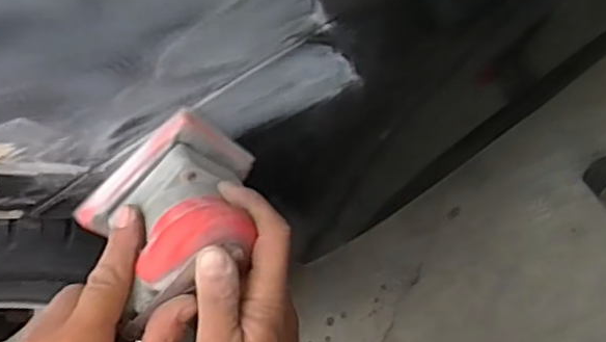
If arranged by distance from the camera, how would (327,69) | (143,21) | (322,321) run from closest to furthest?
(143,21), (327,69), (322,321)

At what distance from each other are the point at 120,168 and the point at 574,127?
79.9cm

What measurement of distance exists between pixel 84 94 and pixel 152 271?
107 mm

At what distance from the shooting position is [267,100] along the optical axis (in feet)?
1.457

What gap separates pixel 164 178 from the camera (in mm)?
407

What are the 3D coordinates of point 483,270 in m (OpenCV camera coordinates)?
(0.264, 0.146, 0.905)

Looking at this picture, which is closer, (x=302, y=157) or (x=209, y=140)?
(x=209, y=140)

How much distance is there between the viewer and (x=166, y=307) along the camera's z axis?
383mm

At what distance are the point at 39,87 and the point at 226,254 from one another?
13.3 centimetres

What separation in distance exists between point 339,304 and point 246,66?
1.957 feet

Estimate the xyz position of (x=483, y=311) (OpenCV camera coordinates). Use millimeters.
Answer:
(259, 201, 882)

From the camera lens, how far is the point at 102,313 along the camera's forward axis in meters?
0.366

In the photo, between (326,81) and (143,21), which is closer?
(143,21)

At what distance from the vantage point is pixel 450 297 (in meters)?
0.904

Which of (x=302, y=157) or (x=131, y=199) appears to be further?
(x=302, y=157)

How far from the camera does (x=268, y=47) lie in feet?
1.370

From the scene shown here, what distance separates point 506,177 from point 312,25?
615 millimetres

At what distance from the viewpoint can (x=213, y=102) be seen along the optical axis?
1.388 feet

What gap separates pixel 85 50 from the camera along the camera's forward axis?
36.6 cm

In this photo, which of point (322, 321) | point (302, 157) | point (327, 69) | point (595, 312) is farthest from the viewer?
point (322, 321)

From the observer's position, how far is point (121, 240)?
0.391m

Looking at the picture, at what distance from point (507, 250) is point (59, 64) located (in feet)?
2.381

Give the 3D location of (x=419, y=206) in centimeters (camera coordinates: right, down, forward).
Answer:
(18.6, 5.6, 100.1)
